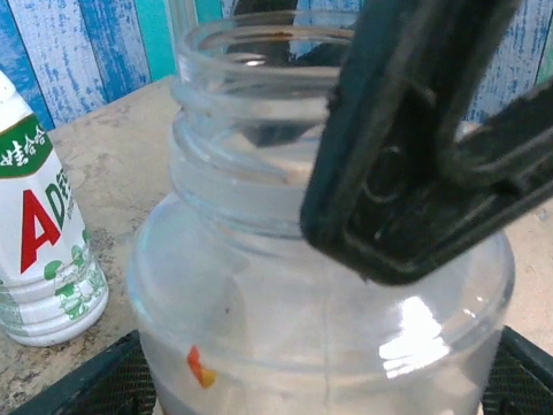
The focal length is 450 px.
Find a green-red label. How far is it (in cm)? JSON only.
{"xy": [15, 153], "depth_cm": 23.1}
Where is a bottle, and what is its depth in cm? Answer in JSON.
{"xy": [20, 233], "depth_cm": 24.6}
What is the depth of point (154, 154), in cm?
51.9
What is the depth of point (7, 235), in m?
0.242
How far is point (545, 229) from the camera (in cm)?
39.4
